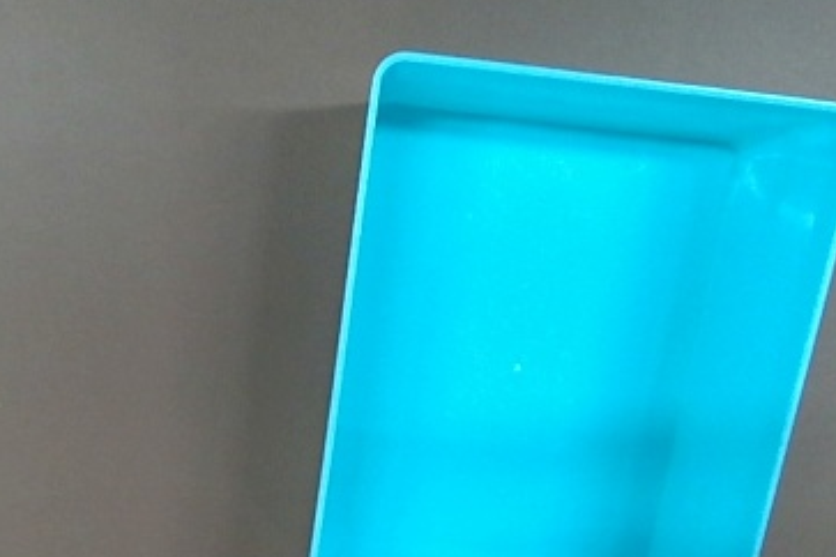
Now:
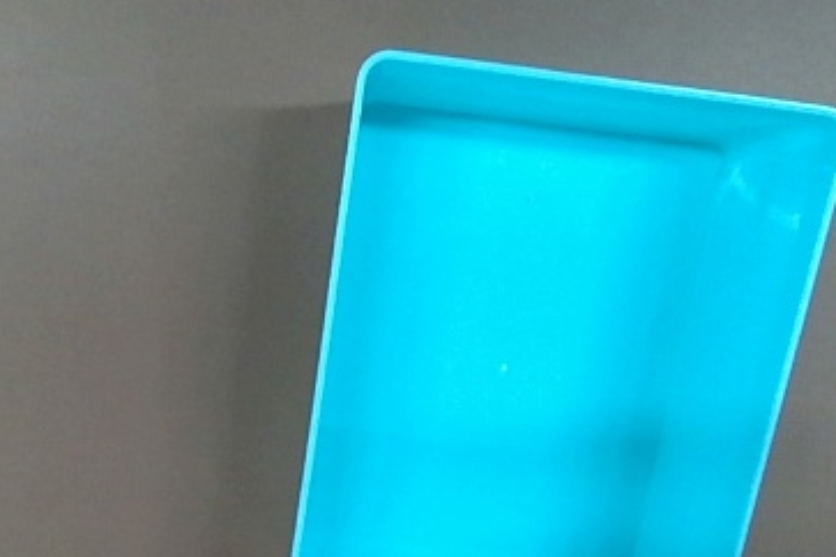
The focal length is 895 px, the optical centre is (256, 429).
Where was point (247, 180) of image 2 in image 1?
[260, 183]
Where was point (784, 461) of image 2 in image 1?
[799, 458]
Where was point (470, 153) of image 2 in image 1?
[483, 153]
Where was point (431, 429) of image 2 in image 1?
[446, 429]
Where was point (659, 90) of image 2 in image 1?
[675, 89]
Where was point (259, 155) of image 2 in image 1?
[271, 157]
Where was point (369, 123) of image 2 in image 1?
[384, 124]
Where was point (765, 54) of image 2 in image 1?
[777, 51]
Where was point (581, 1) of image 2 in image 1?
[593, 0]
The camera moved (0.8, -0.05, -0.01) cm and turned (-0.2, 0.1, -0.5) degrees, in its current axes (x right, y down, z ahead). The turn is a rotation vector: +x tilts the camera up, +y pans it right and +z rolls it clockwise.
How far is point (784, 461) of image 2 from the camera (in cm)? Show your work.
Match in image 1: (799, 458)
Lens distortion: small
Corrected for the turn = (799, 458) rotated by (0.2, -0.1, 0.5) degrees = (797, 460)
Parallax in x = 797 - 784 = 13 px
Pixels from centre = 797 - 256 = 541 px
Depth = (focal length · move right - pixels from centre · move ahead) / parallax = (895 · 0.8 - 541 · (-0.01)) / 13 = (716 - (-5.41)) / 13 = 721.41 / 13 = 55.5 cm
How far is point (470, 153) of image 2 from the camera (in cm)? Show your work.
Match in image 1: (483, 153)
Lens distortion: small
Corrected for the turn = (483, 153) rotated by (0.2, -0.1, 0.5) degrees = (484, 152)
Parallax in x = 484 - 470 = 14 px
Pixels from centre = 484 - 256 = 228 px
Depth = (focal length · move right - pixels from centre · move ahead) / parallax = (895 · 0.8 - 228 · (-0.01)) / 14 = (716 - (-2.28)) / 14 = 718.28 / 14 = 51.3 cm
